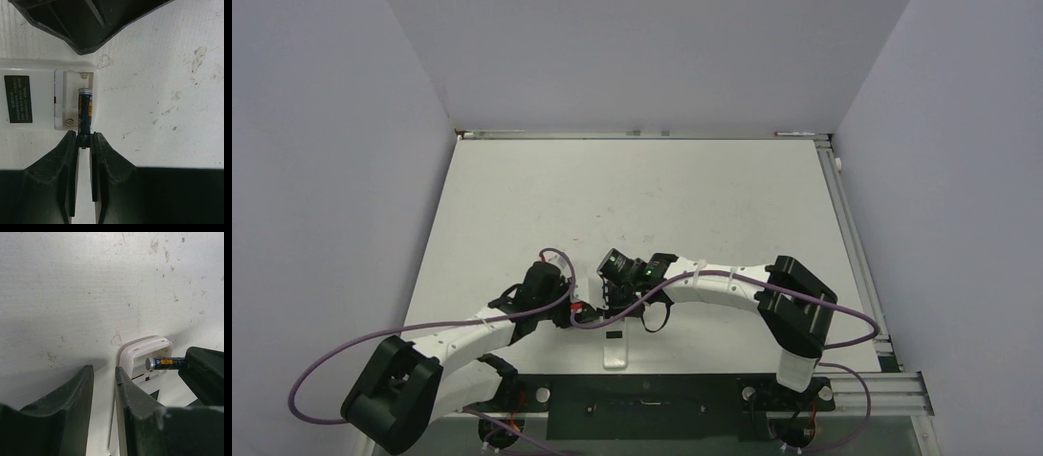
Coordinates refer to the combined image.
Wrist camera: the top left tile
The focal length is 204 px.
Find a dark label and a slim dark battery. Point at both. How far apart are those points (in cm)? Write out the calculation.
Dark label: pixel (18, 99), depth ≈ 14.6 cm
Slim dark battery: pixel (84, 107), depth ≈ 14.0 cm
Difference in the image plane ≈ 4.9 cm
Depth difference = 14.6 − 14.0 = 0.6 cm
Straight-line distance = √(difference in the image plane² + depth difference²) = √(4.9² + 0.6²) = 4.9 cm
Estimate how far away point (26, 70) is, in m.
0.140
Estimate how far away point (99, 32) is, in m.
0.112
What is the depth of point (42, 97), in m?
0.149
